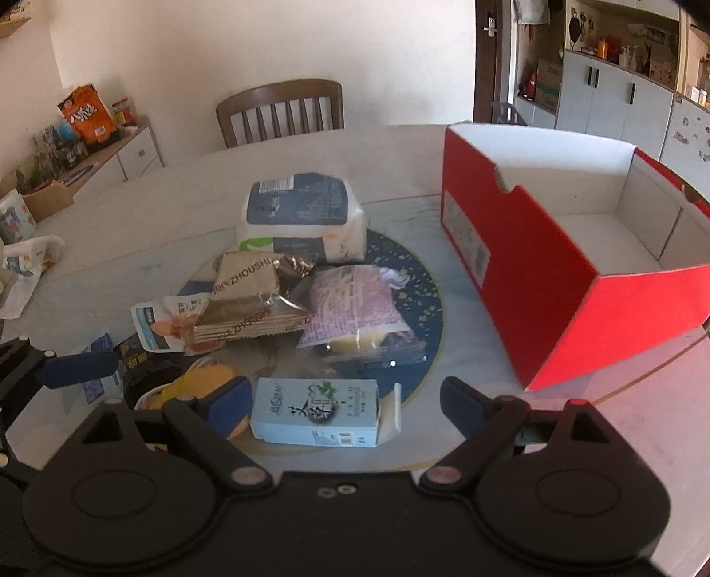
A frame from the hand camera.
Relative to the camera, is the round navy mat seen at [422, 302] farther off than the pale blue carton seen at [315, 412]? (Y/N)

Y

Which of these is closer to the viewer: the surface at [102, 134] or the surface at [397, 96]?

the surface at [102, 134]

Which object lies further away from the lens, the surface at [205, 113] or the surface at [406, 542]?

the surface at [205, 113]

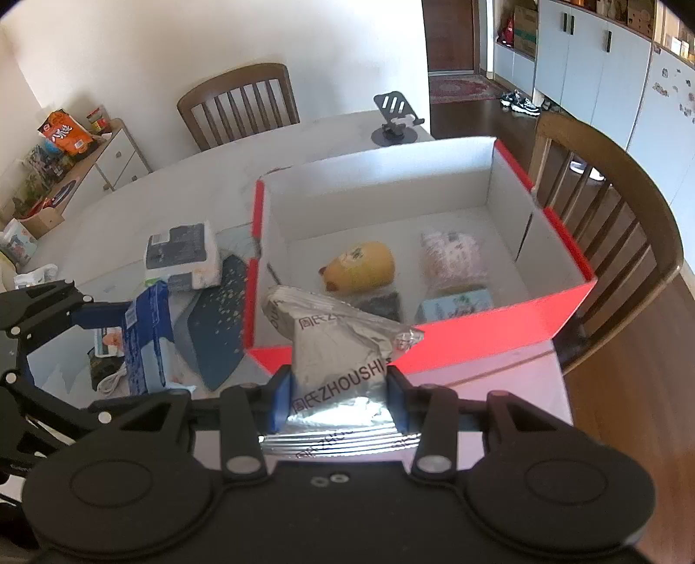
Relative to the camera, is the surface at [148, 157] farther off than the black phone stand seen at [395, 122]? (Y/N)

Y

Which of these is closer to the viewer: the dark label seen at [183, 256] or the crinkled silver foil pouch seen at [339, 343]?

the crinkled silver foil pouch

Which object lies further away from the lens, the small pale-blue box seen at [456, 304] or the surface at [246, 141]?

the surface at [246, 141]

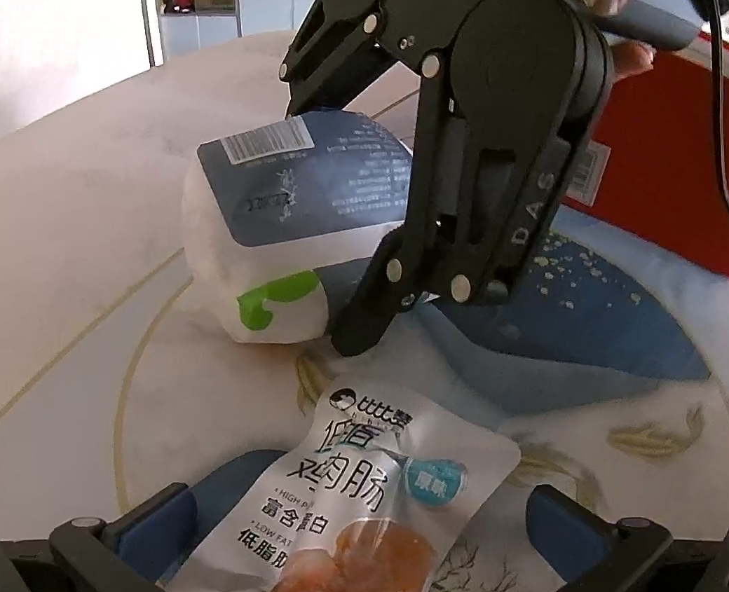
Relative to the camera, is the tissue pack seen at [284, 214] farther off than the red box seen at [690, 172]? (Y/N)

N

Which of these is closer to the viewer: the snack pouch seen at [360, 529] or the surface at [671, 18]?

the snack pouch seen at [360, 529]

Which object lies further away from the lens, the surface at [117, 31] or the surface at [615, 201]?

the surface at [117, 31]

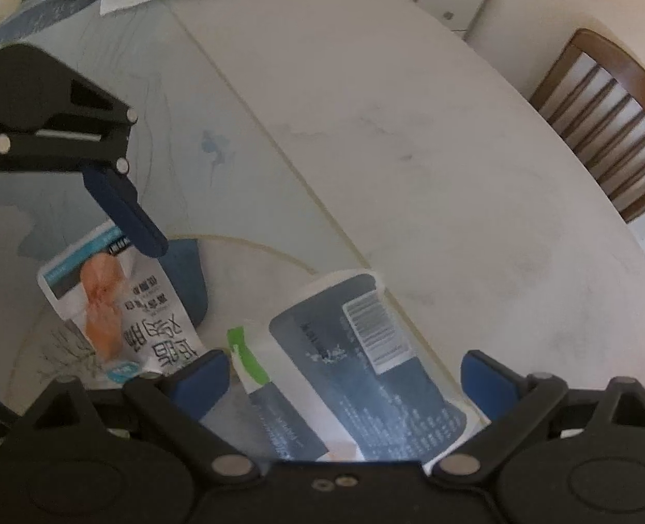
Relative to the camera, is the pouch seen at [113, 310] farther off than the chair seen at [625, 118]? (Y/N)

N

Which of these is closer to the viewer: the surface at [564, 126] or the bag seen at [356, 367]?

the bag seen at [356, 367]

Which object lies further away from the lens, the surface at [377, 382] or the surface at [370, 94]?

the surface at [370, 94]

